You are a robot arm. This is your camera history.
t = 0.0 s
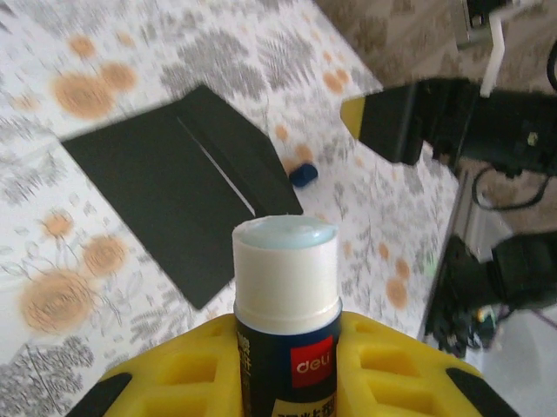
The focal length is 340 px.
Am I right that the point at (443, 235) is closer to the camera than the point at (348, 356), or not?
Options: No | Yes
No
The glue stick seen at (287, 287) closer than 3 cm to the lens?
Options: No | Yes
No
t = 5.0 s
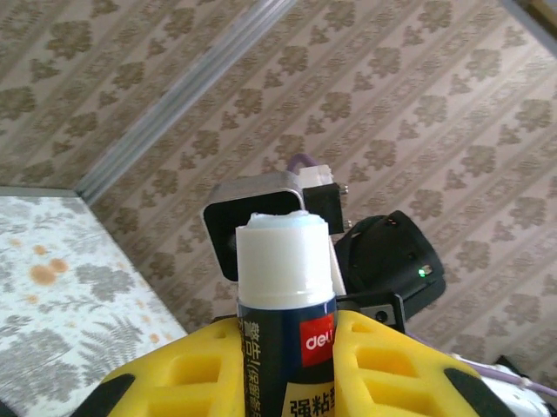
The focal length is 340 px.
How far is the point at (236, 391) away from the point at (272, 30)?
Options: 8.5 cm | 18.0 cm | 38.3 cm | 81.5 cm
81.5 cm
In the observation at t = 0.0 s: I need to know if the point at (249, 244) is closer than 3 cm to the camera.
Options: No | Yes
No
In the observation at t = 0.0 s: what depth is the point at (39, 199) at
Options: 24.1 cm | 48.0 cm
24.1 cm
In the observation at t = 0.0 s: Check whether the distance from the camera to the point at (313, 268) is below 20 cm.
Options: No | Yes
Yes
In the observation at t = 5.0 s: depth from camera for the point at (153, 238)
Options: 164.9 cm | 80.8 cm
80.8 cm
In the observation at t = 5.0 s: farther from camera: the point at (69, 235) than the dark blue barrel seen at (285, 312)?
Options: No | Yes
Yes
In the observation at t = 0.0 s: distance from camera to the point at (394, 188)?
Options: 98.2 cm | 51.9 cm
51.9 cm
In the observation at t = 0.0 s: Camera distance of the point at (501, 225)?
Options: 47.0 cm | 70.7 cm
70.7 cm
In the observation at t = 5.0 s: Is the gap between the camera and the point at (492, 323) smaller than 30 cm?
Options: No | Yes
No
